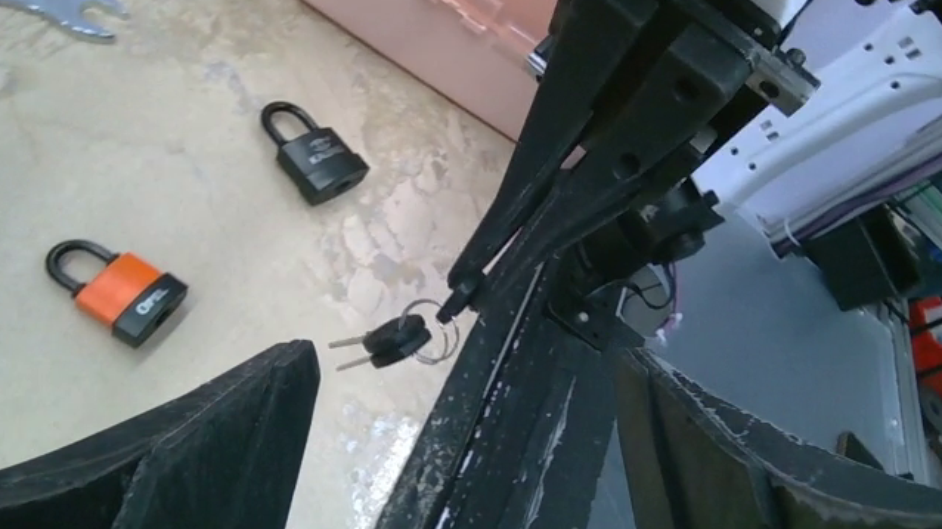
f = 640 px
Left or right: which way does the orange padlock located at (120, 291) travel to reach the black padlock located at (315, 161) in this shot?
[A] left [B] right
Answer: B
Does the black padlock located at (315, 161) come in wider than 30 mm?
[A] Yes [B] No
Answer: A
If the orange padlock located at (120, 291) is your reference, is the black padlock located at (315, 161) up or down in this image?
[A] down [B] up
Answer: B
